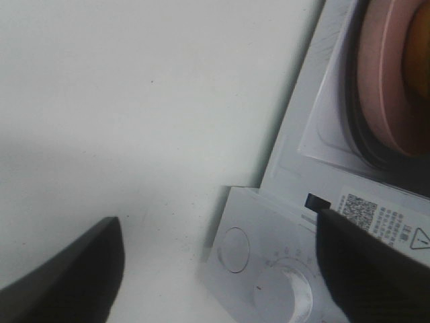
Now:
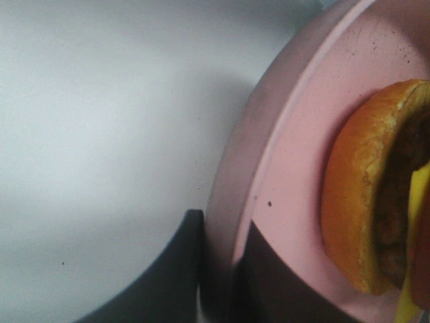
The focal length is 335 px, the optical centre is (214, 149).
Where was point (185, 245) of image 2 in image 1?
on the gripper
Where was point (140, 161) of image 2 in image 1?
[203, 12]
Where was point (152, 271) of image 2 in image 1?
on the gripper
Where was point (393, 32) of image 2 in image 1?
out of view
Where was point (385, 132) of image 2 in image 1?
out of view
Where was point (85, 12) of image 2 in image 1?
out of view
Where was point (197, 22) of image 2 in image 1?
out of view
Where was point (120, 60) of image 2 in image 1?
out of view
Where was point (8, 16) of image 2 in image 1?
out of view
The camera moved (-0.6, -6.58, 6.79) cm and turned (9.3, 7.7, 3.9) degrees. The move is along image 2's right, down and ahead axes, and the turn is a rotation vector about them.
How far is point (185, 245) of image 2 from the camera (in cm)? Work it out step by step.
Match in image 1: it moves with the camera, so can't triangulate
Depth ~ 9.1 cm
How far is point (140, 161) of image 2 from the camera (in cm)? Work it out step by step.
Match in image 1: (203, 12)
Lens distortion: small
Corrected for the turn = (203, 12) rotated by (-9.3, -7.7, -3.9) degrees = (152, 73)
Parallax in y = 73 - 161 = -88 px
Pixels from centre = 73 - 149 = -76 px
Depth = (focal length * move down - pixels from centre * move ahead) / parallax = (335 * (-6.58) - (-76) * 6.79) / (-88) = (-2204.3 - (-516.04)) / (-88) = -1688.26 / (-88) = 19.2 cm
